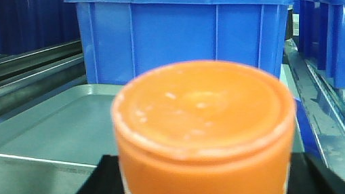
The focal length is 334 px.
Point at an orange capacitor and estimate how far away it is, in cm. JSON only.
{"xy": [203, 157], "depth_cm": 6.8}
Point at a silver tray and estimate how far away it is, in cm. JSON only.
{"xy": [53, 130], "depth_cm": 44.5}
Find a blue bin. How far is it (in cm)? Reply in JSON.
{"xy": [182, 34], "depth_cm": 53.7}
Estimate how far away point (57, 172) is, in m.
0.311
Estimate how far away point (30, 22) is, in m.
0.855
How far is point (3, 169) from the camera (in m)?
0.307
